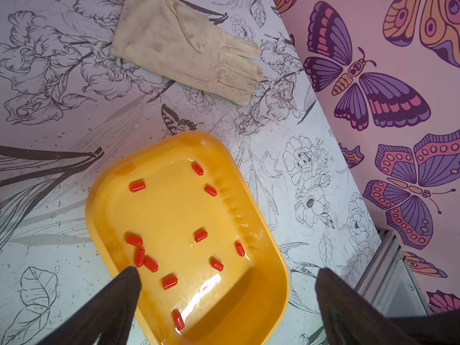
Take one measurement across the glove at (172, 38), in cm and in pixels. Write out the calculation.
Actual size ≈ 24.7 cm
Edges: (120, 17), (262, 75)
Size in pixels = √((262 - 120)² + (75 - 17)²) = 153 px
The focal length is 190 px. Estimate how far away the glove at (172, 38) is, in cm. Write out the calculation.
Depth = focal length · actual size / size in pixels = 190 · 24.7 / 153 = 30.7 cm
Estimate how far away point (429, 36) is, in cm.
33.8
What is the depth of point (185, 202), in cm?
27.4
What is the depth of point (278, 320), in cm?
23.3
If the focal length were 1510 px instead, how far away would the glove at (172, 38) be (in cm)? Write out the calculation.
Depth = focal length · actual size / size in pixels = 1510 · 24.7 / 153 = 243.8 cm
